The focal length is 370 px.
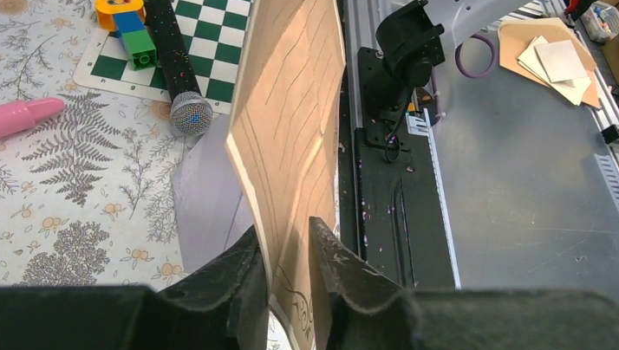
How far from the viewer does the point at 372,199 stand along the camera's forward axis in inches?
19.84

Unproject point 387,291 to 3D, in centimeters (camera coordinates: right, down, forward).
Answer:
(1.6, 2.4, 7.7)

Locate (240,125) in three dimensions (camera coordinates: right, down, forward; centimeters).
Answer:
(-1.9, -1.3, 9.9)

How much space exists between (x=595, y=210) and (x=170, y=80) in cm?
68.4

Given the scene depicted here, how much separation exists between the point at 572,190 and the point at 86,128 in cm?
73.3

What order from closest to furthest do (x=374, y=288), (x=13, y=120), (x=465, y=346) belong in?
1. (x=465, y=346)
2. (x=374, y=288)
3. (x=13, y=120)

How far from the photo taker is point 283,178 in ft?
0.433

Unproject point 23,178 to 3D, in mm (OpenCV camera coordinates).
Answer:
(-309, 4, 387)

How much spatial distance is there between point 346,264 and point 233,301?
0.035 m

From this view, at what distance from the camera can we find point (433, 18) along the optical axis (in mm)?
464

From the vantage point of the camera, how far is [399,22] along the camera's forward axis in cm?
48.3

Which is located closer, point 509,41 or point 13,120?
point 13,120

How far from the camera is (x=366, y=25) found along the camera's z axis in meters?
0.685

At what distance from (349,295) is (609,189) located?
774mm

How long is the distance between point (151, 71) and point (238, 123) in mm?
465

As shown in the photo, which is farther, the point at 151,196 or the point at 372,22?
the point at 372,22

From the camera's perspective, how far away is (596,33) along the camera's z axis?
8.683 feet

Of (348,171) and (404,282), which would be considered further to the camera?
(348,171)

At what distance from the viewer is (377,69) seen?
1.825ft

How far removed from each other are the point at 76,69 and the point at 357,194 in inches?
15.87

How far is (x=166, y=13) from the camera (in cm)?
51.9

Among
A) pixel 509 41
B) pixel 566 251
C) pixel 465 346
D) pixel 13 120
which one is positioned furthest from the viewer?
pixel 509 41

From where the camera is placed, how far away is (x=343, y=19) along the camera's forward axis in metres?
0.695
